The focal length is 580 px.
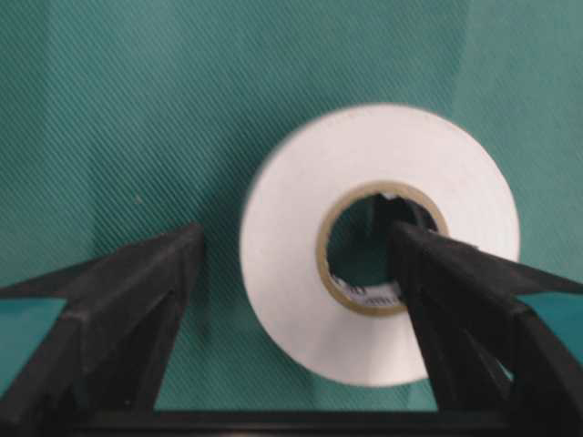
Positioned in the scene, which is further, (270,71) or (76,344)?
(270,71)

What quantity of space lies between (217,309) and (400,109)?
0.251 ft

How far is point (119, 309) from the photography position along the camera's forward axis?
108 millimetres

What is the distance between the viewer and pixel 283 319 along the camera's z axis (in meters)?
0.155

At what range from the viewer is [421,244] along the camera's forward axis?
0.145m

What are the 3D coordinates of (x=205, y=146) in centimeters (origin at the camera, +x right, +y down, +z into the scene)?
(-2.1, -1.9, 16.2)

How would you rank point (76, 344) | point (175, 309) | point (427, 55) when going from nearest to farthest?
point (76, 344), point (175, 309), point (427, 55)

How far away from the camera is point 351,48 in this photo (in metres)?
0.163

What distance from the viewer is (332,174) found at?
0.151 m

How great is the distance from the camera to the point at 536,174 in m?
0.174

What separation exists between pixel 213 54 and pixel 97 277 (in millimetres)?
74

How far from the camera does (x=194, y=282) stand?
0.537 feet

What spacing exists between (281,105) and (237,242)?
1.62 inches

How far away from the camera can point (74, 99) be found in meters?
0.156

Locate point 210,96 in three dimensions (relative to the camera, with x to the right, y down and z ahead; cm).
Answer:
(-2.0, -3.3, 16.1)

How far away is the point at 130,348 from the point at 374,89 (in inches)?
3.78

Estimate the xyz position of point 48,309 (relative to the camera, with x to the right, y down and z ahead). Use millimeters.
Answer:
(-39, 16, 96)

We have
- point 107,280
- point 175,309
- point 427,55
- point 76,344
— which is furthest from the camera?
point 427,55

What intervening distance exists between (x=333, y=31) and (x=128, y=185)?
7.2cm

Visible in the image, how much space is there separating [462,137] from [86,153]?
101 millimetres

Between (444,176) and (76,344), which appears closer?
(76,344)

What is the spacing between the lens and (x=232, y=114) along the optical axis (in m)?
0.162

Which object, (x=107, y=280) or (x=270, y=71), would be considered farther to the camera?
(x=270, y=71)
